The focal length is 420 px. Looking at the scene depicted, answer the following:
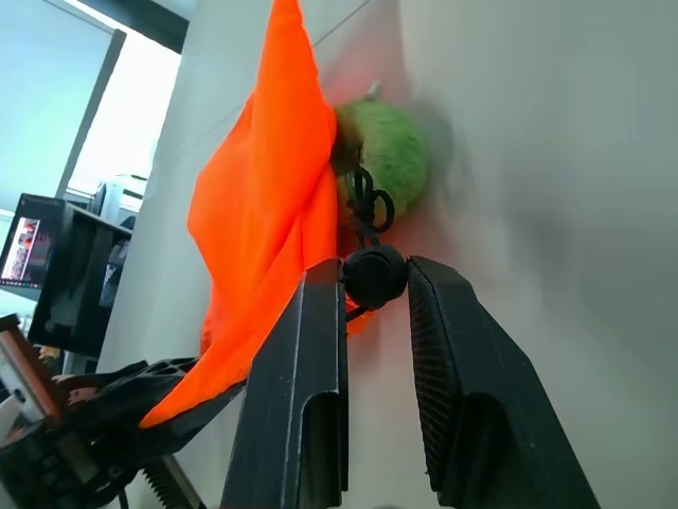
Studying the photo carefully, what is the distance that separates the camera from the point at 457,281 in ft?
0.264

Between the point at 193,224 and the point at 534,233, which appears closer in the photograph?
the point at 534,233

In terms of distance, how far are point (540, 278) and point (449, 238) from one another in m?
0.036

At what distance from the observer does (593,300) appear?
0.351 ft

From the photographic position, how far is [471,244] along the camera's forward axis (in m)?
0.140

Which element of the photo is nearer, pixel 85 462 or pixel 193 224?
pixel 85 462

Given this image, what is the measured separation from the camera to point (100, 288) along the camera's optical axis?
974mm

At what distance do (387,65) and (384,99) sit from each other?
2.0 centimetres

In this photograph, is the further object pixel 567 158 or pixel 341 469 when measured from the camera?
pixel 567 158

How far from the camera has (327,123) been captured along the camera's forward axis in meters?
0.159

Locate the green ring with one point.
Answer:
(395, 147)

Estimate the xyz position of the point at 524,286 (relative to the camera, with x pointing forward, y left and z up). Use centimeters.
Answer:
(12.3, -5.6, -1.0)

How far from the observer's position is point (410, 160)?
0.503 ft

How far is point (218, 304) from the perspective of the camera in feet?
0.752

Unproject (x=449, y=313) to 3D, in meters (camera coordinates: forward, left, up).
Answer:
(0.071, -0.020, -0.010)

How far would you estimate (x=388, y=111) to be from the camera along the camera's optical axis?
0.538ft

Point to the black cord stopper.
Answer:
(373, 276)

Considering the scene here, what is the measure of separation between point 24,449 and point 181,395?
2.66 inches
